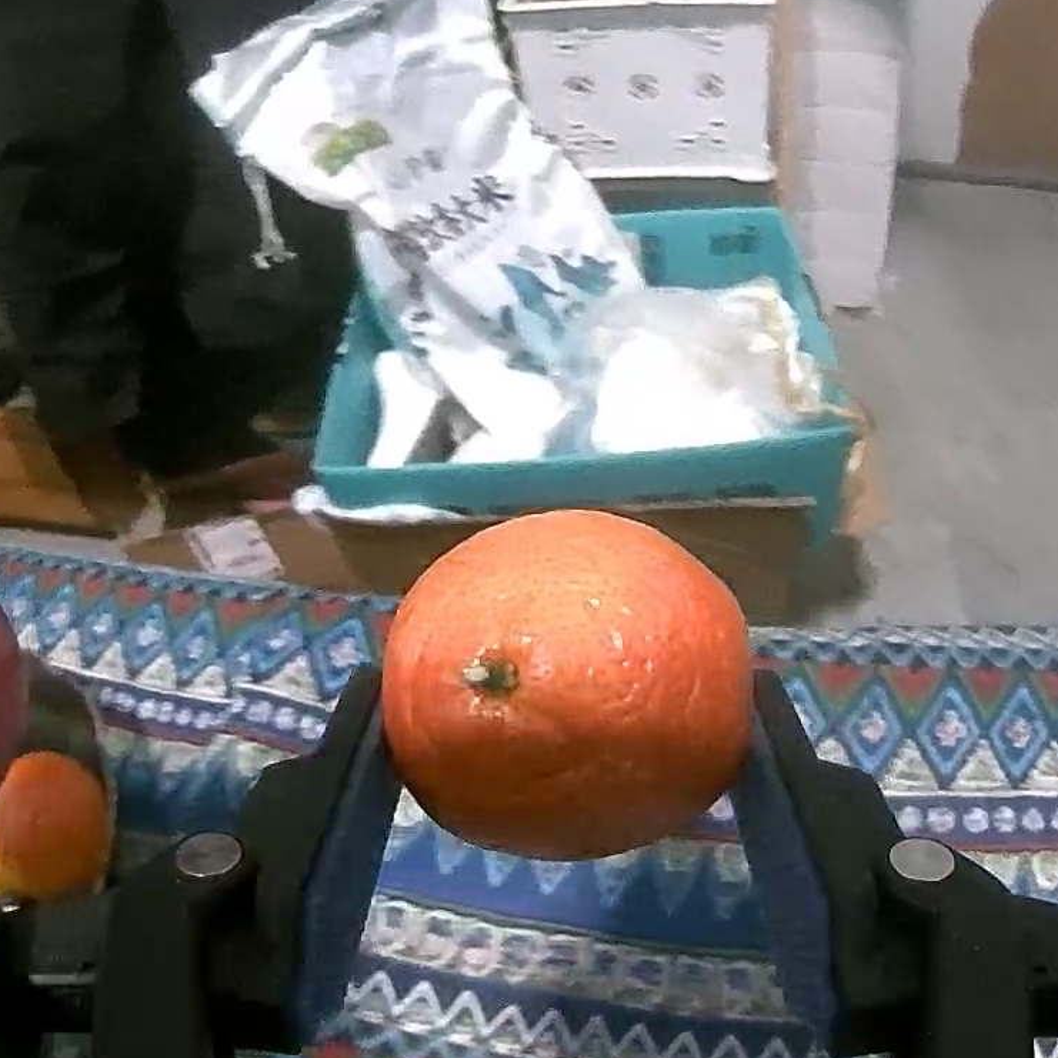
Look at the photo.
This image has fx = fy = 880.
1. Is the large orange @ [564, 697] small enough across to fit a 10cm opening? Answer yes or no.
Yes
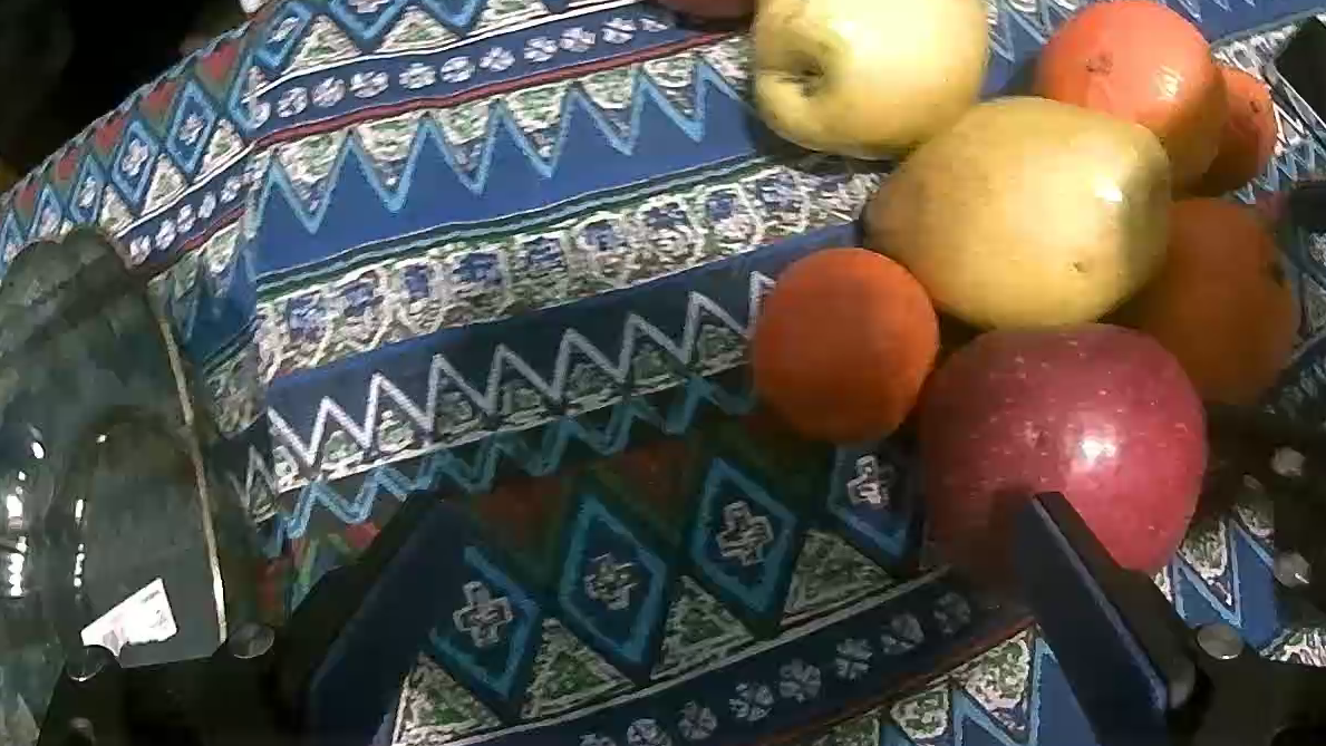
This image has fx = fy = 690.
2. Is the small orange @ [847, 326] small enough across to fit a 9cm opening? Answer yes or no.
Yes
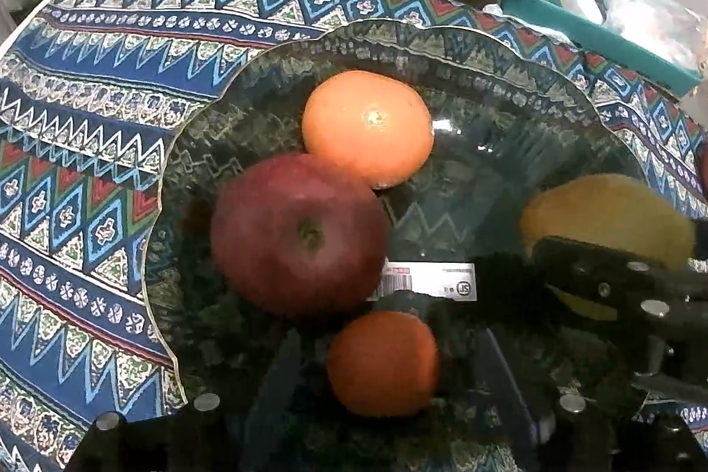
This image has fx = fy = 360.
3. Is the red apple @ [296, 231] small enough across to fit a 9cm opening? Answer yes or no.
Yes
